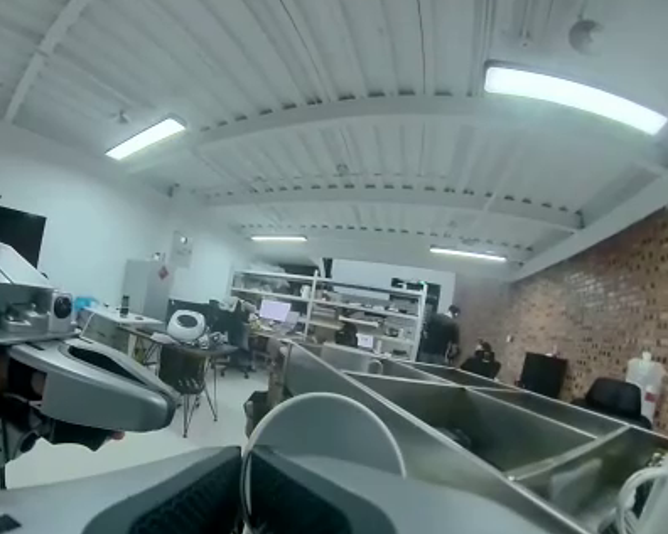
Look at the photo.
- Using depth, how far is pixel (365,342) from pixel (78,459)? Use cm. A rough figure will do. Don't use digits.
- Three hundred twelve centimetres
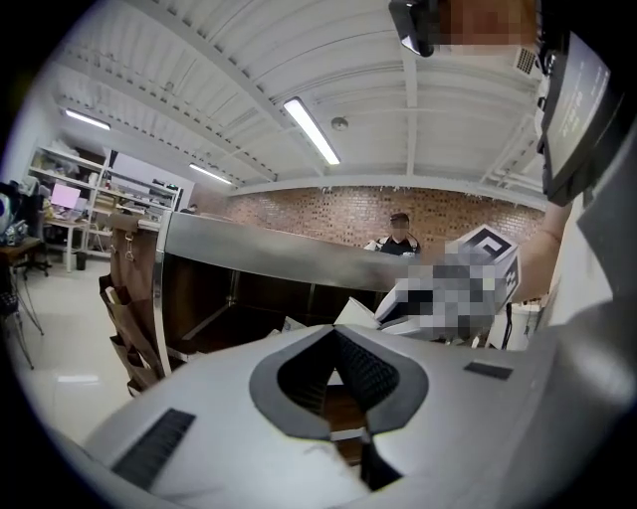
- Using depth, how far is pixel (439,183) from pixel (345,215)? Use cm. A rough figure will do. Don't use digits.
- One hundred fifty-nine centimetres
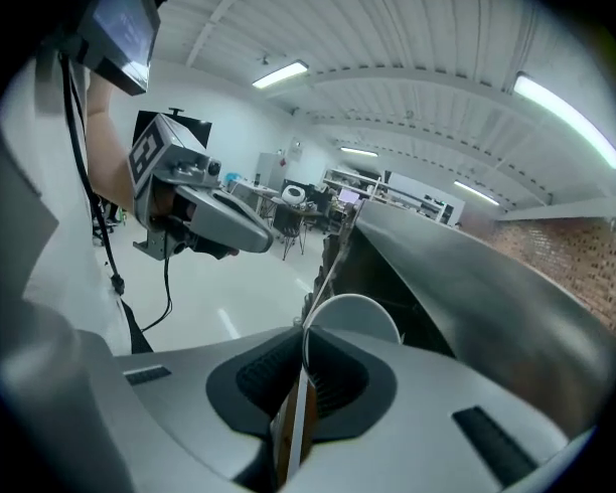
- Using depth, how far is pixel (273,115) from the cup located at (354,312)? Use cm. A rough figure will do. Don't use digits.
- Three hundred ninety-six centimetres
